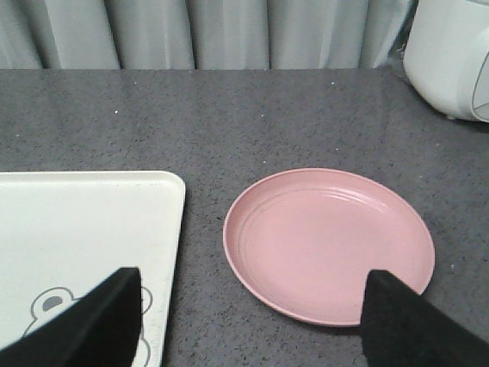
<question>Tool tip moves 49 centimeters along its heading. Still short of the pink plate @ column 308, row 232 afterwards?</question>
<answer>no</answer>
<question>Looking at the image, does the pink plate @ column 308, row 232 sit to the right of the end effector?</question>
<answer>yes</answer>
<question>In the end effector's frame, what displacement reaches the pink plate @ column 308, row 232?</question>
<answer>right 5.9 centimeters; down 12.4 centimeters; forward 29.2 centimeters</answer>
